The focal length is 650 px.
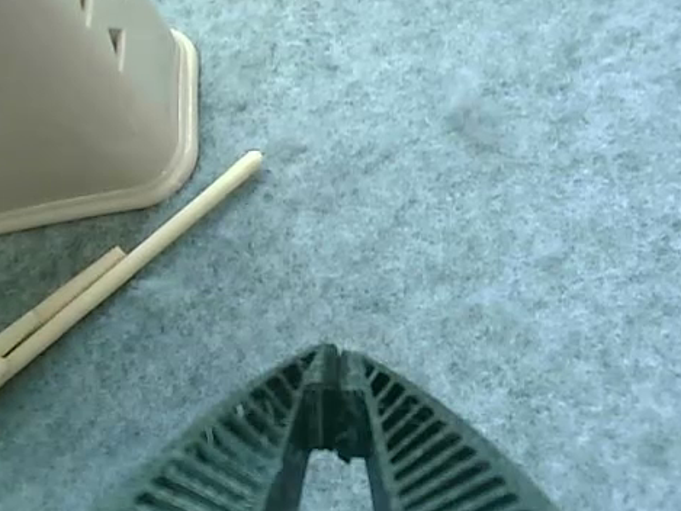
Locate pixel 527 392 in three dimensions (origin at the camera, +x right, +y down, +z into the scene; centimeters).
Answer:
(4.7, 3.5, 16.3)

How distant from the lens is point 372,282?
18.5 centimetres

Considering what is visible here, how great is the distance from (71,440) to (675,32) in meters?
0.215

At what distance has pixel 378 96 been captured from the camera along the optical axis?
0.211m

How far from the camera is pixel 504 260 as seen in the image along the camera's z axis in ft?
0.588

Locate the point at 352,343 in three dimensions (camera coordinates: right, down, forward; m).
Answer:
(0.003, 0.024, 0.178)

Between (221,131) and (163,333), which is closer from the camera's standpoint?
(163,333)

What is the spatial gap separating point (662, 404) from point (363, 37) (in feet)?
0.486

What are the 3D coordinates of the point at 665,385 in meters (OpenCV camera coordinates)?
(0.080, 0.032, 0.157)

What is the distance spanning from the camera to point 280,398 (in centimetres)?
11.1

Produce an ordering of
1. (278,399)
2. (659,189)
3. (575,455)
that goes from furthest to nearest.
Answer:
(659,189)
(575,455)
(278,399)

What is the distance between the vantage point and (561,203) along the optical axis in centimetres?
18.3

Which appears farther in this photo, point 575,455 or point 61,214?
point 61,214

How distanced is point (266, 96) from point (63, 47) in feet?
0.244

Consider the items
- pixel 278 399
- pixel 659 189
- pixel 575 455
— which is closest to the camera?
pixel 278 399

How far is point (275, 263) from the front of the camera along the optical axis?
0.194 meters

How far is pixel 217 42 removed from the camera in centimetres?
23.6

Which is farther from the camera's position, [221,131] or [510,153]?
[221,131]

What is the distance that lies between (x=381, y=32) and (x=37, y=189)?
121mm

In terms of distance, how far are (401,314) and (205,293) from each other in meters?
0.058

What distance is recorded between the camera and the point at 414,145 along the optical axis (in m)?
0.201

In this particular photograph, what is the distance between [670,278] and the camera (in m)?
0.168

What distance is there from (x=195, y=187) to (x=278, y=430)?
0.126 m
